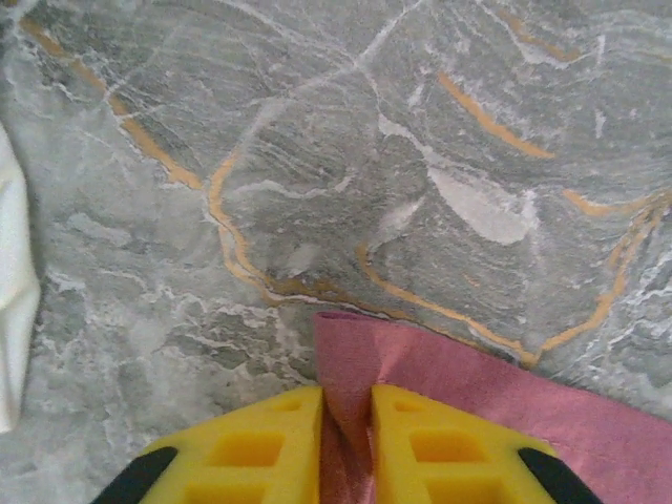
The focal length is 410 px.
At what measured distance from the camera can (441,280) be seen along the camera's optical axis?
94mm

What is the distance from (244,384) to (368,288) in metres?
0.036

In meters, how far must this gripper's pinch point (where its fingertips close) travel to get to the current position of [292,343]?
0.019

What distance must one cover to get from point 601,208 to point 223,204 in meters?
0.086

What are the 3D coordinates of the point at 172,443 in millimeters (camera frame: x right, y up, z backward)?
(-27, -31, -65)

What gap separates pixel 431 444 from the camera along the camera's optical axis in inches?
2.81

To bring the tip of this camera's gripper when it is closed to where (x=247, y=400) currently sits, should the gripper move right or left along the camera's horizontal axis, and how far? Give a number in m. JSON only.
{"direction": "left", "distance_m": 0.023}

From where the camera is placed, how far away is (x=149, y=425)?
93mm

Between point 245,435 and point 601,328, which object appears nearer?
point 245,435

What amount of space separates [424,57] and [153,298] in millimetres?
79

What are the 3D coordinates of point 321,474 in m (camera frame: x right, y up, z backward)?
(-0.004, -0.049, -0.091)

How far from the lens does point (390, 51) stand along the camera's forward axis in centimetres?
8.8

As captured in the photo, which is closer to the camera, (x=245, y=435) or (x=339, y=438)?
(x=245, y=435)

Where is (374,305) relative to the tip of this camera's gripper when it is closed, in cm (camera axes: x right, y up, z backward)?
(0.6, 2.3, 0.0)

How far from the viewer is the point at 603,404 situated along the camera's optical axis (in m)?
0.097

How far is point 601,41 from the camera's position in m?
0.091

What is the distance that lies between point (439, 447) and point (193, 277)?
0.060 metres

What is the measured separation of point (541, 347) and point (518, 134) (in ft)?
0.162

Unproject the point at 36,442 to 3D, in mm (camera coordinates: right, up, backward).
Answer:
(-69, -43, -92)

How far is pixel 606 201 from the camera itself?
9.4 centimetres

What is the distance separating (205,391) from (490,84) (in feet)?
0.307

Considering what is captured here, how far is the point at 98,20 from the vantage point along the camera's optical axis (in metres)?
0.085

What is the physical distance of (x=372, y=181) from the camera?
0.298ft
